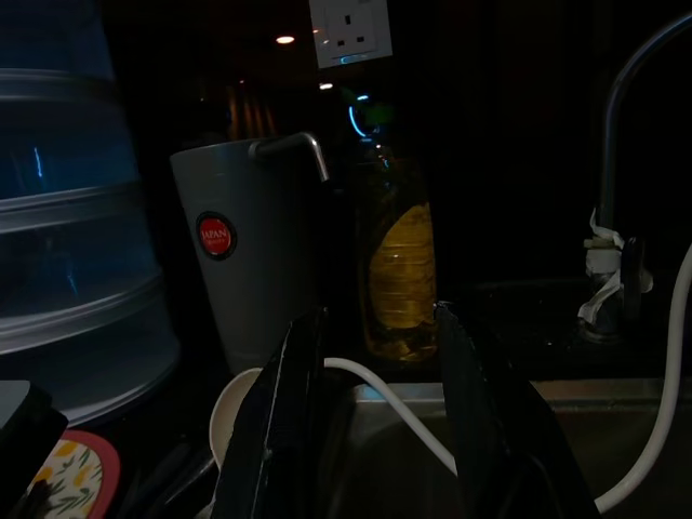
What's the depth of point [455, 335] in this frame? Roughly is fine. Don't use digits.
Ten centimetres.
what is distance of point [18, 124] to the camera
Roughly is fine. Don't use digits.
Thirty-seven centimetres.
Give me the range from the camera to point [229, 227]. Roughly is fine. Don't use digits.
Forty centimetres.
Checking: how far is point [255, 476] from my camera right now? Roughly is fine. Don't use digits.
Six centimetres.
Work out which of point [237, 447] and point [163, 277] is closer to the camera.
Point [237, 447].
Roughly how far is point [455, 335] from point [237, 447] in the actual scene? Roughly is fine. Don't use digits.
Five centimetres.
